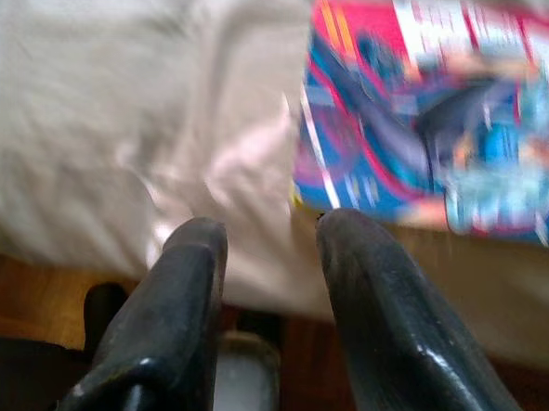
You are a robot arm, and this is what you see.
estimated depth of the brightly printed comic book near (434, 115) - 24 cm.
point (61, 68) camera range - 26 cm.
point (477, 156) camera distance - 24 cm.
true distance the brightly printed comic book near (434, 115) to point (61, 68) - 26 cm.
which farther point (383, 76) or point (384, 275) - Point (383, 76).
